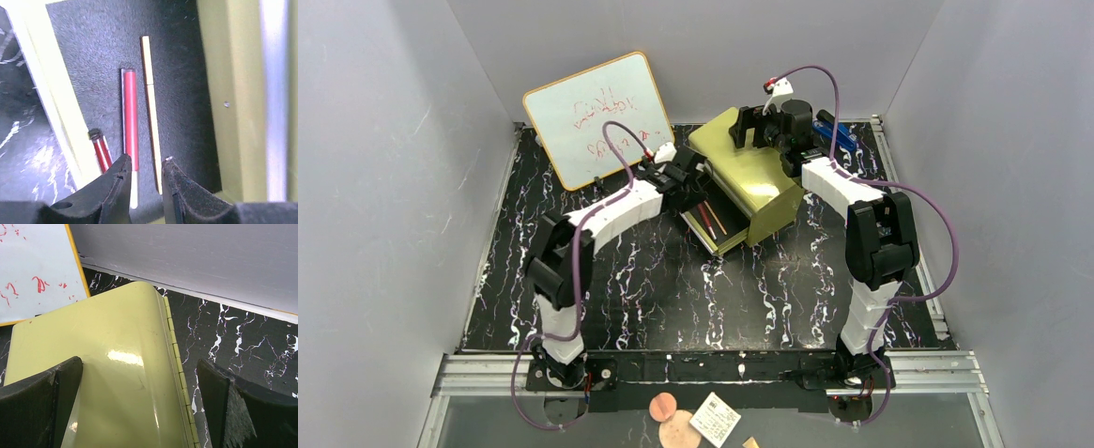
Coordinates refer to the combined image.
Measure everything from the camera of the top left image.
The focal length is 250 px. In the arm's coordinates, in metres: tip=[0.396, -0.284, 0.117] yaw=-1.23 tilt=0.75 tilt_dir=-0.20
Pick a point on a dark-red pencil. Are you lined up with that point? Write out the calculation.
Dark-red pencil: pixel (130, 115)
Going straight down, the gripper lands at: (106, 130)
Gap right in the image ≈ 0.017 m
Gap up in the image ≈ 0.014 m
Image right, in the arm's axes = (cos(yaw), sin(yaw)) = (cos(-1.23), sin(-1.23)) = (0.334, -0.942)
Image up, in the arm's axes = (-sin(yaw), cos(yaw)) = (0.942, 0.334)
Move = gap right * image right + gap up * image up = 0.017 * (0.334, -0.942) + 0.014 * (0.942, 0.334) = (0.019, -0.011) m
Target = tip + move = (0.396, -0.284) + (0.019, -0.011) = (0.415, -0.295) m
Distance to move = sqrt(0.019^2 + (-0.011)^2) = 0.022 m
Lined up (within 0.02 m)? 0.022 >= 0.02, so no
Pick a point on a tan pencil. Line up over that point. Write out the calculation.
Tan pencil: pixel (151, 107)
Going straight down, the gripper lands at: (106, 130)
Gap right in the image ≈ 0.041 m
Gap up in the image ≈ 0.019 m
Image right, in the arm's axes = (cos(yaw), sin(yaw)) = (cos(-1.23), sin(-1.23)) = (0.334, -0.942)
Image up, in the arm's axes = (-sin(yaw), cos(yaw)) = (0.942, 0.334)
Move = gap right * image right + gap up * image up = 0.041 * (0.334, -0.942) + 0.019 * (0.942, 0.334) = (0.032, -0.032) m
Target = tip + move = (0.396, -0.284) + (0.032, -0.032) = (0.428, -0.316) m
Distance to move = sqrt(0.032^2 + (-0.032)^2) = 0.045 m
Lined up to begin with (within 0.02 m)? 0.045 >= 0.02, so no
